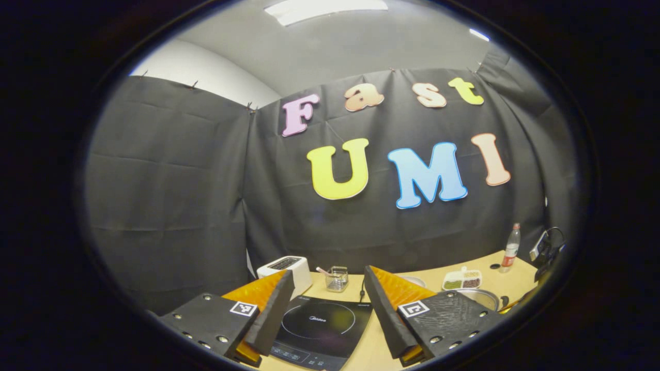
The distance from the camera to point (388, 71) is 86 centimeters.
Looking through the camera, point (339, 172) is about 88 centimeters away.
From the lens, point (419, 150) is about 74 centimeters away.
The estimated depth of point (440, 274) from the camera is 53 centimeters.
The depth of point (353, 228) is 81 centimeters.
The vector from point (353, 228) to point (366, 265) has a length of 24 centimeters.
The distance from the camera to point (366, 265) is 75 centimeters.
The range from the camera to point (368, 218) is 79 centimeters.
